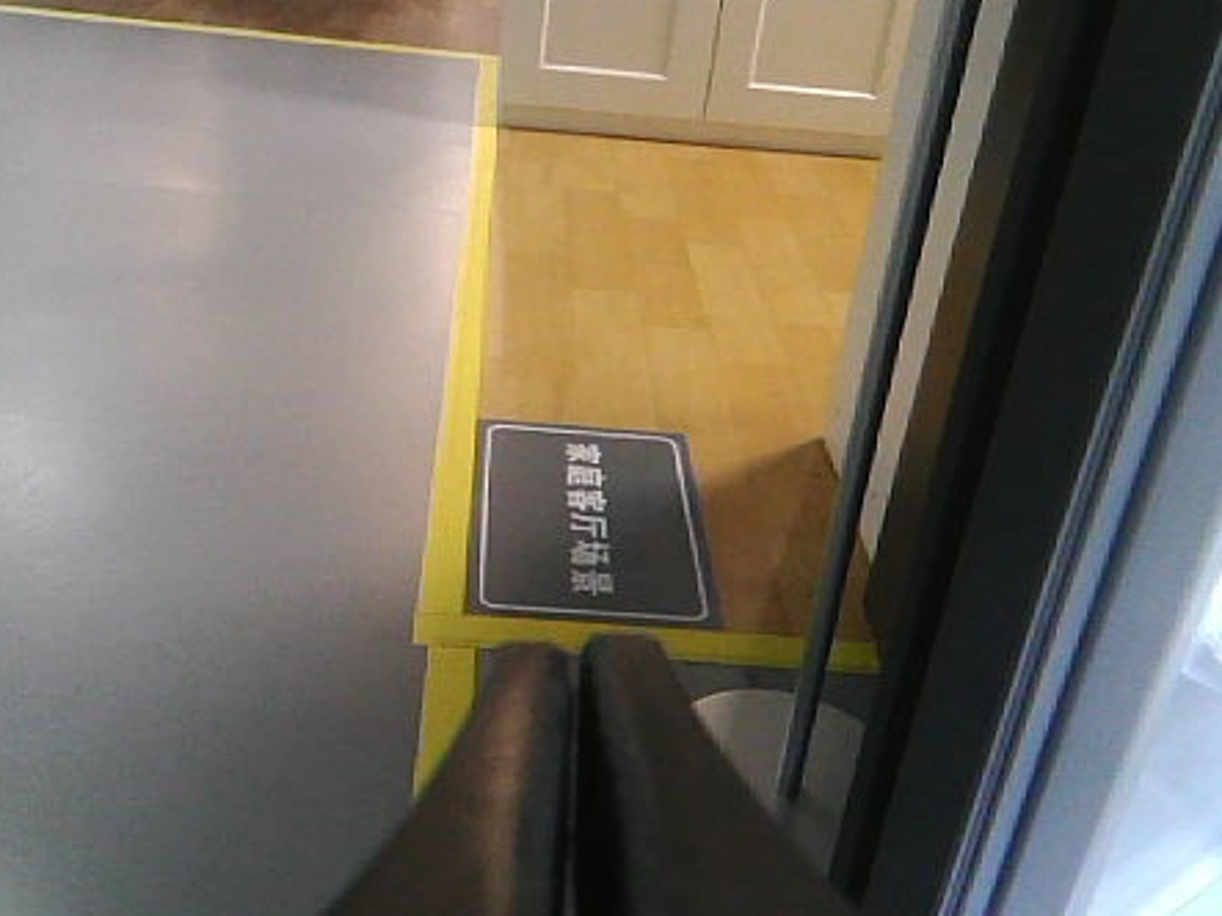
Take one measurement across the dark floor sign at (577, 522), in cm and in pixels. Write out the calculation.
Actual span: about 29.9 cm
Edge pixels: (477, 516), (702, 531)
Apparent span = sqrt((702 - 477)^2 + (531 - 516)^2) = 225 px
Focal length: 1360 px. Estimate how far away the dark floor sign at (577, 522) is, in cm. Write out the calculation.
Depth = focal length * actual span / apparent span = 1360 * 29.9 / 225 = 180.7 cm
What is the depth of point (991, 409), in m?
0.525
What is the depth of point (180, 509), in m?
1.741
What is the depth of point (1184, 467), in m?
0.475
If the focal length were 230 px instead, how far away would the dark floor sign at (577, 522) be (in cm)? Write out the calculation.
Depth = focal length * actual span / apparent span = 230 * 29.9 / 225 = 30.6 cm
